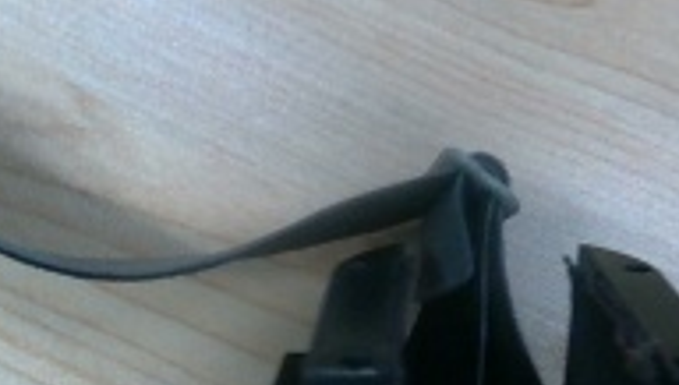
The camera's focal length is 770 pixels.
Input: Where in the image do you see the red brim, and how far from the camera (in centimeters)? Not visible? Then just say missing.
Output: missing
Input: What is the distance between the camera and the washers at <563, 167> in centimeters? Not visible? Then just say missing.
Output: missing
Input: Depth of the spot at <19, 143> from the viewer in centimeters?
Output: The camera is 12 centimeters from the spot at <19, 143>.
